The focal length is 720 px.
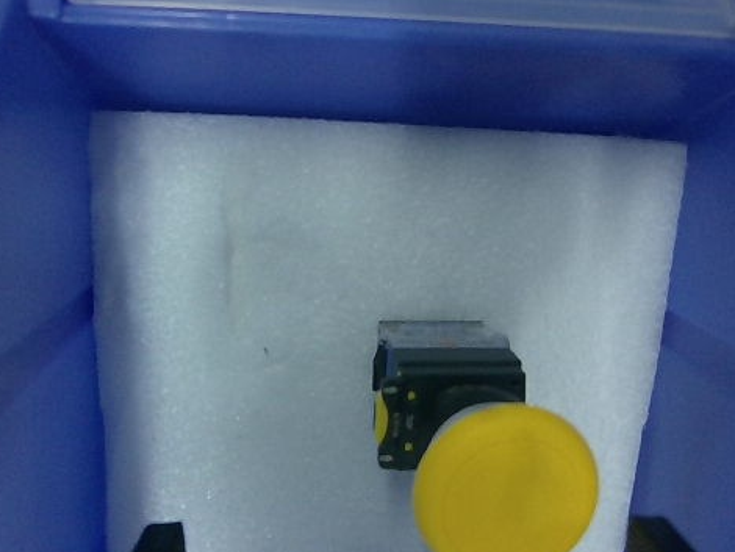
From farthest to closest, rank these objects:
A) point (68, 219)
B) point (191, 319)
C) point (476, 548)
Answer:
point (191, 319)
point (68, 219)
point (476, 548)

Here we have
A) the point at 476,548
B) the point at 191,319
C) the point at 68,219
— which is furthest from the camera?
the point at 191,319

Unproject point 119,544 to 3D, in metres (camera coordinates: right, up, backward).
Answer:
(-0.077, -0.083, -0.221)

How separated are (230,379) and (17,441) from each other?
0.202 ft

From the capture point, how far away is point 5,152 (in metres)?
0.16

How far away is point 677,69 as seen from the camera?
0.18m

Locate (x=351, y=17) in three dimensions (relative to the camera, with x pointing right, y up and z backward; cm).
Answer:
(-0.4, 5.8, -16.4)

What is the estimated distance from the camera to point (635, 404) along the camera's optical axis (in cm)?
22.7

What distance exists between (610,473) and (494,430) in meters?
0.11

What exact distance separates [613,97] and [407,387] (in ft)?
0.31

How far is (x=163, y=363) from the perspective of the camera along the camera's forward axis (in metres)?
0.21

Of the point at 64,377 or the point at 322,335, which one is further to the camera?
the point at 322,335

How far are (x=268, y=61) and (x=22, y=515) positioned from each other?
0.412 ft

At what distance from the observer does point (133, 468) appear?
0.22 m

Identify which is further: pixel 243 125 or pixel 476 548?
pixel 243 125

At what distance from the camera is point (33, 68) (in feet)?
0.54

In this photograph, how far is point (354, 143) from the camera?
203 mm

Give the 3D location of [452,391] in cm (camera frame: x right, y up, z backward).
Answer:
(2.1, -2.9, -18.0)

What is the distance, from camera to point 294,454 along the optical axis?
0.22m

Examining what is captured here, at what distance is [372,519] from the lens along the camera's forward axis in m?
0.23

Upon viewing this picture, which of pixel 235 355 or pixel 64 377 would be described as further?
pixel 235 355

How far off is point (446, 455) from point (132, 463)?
0.380ft
